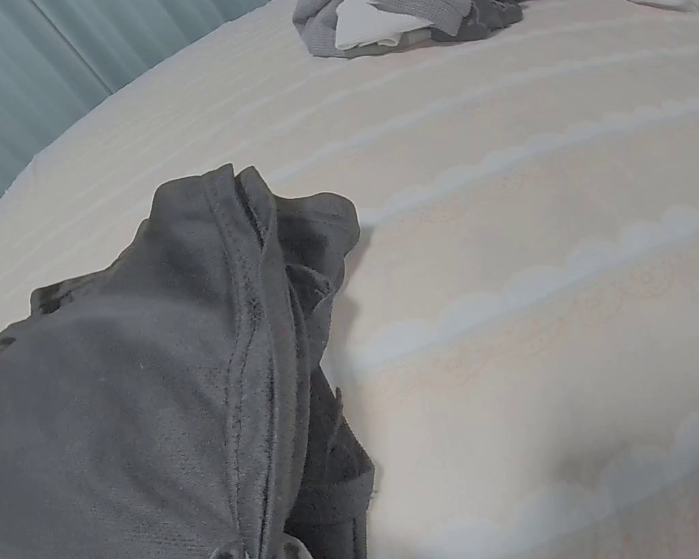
Which is at a greater distance from the camera, the spot at pixel (538,485) or the spot at pixel (430,119)?
1: the spot at pixel (430,119)
2: the spot at pixel (538,485)
Answer:
1
Camera-to-spot at pixel (378,378) range?
1: 0.13 m
2: 0.24 m
Answer:
1
How far into the scene is the spot at pixel (150,398), counting from the camera?
1: 0.07 m
2: 0.12 m
3: 0.20 m
Answer:
2
What's the z-distance of the spot at pixel (566,384) from the camera?
1: 0.11 m
2: 0.26 m
3: 0.39 m
4: 0.17 m
Answer:
1
The spot at pixel (372,232) or the spot at pixel (27,295): which one is nearer the camera?
1: the spot at pixel (372,232)
2: the spot at pixel (27,295)
Answer:
1
So how far is the spot at pixel (372,232) from the spot at pixel (27,295)?
1: 0.36 m
2: 0.08 m
3: 0.77 m
4: 0.17 m
Answer:
1
